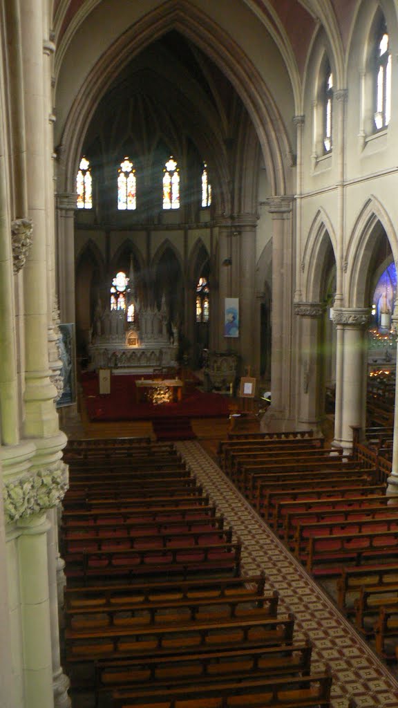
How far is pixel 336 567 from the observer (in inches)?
493

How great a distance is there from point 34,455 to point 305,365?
17.7 metres

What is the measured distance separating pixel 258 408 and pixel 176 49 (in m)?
16.4

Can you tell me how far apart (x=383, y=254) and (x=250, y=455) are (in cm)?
1673

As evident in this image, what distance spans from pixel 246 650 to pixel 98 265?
3503 centimetres

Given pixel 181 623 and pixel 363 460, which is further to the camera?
pixel 363 460

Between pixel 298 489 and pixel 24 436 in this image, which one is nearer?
pixel 24 436

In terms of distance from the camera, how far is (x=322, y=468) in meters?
17.0

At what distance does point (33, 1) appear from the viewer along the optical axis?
6.22 m

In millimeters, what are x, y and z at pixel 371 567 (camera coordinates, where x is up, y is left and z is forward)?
(-3307, -2675, 11031)

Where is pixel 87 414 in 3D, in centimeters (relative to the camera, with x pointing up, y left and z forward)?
(-232, 429, 2733)

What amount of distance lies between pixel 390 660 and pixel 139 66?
95.7 ft

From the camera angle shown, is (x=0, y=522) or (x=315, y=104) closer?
(x=0, y=522)

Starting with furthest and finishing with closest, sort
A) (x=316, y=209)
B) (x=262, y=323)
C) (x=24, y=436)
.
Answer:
(x=262, y=323) → (x=316, y=209) → (x=24, y=436)

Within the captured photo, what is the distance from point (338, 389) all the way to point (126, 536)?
395 inches

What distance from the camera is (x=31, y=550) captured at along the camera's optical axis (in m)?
6.04

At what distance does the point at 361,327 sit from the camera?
64.9ft

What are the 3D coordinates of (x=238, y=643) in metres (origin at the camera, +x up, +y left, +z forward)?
(-3.51, -0.48, 8.63)

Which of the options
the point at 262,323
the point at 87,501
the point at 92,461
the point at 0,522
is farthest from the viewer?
the point at 262,323

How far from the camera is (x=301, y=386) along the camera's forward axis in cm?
2334

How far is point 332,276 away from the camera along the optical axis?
87.3 ft

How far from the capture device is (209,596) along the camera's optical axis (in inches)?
385

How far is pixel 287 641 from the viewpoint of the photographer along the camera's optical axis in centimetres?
874
